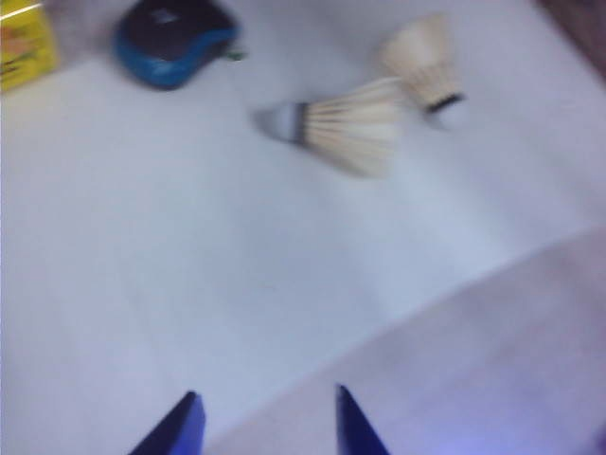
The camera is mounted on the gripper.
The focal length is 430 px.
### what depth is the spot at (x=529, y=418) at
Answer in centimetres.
34.1

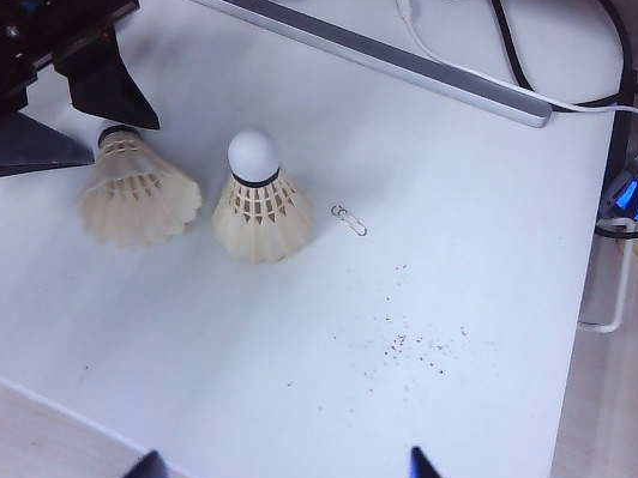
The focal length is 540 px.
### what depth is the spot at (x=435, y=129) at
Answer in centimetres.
38.5

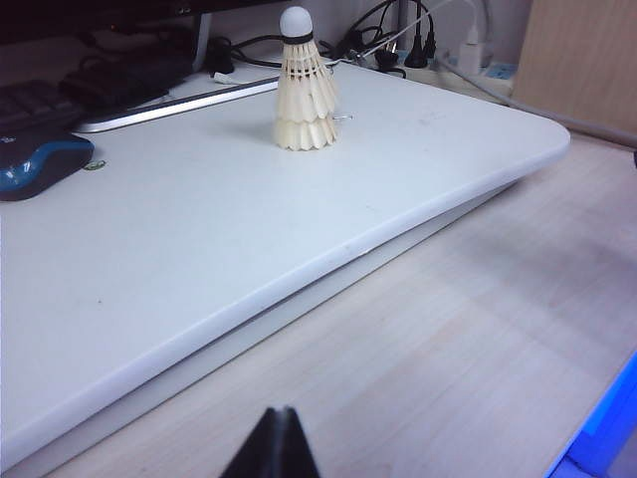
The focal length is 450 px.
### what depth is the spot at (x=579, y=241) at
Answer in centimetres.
38.5

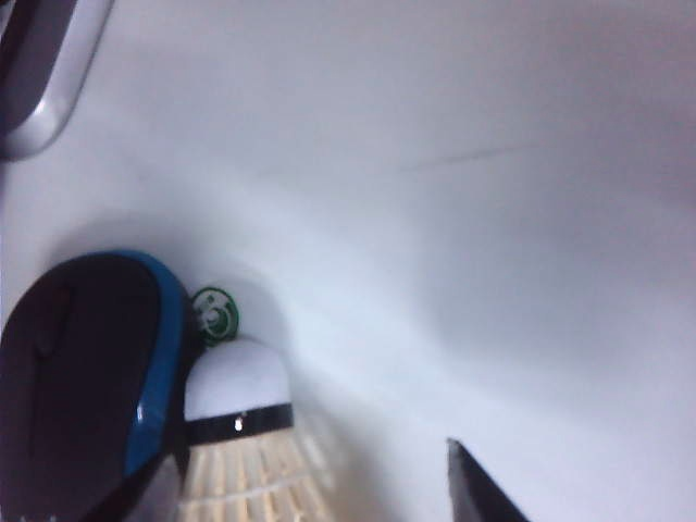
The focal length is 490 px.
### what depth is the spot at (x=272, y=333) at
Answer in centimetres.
13.9

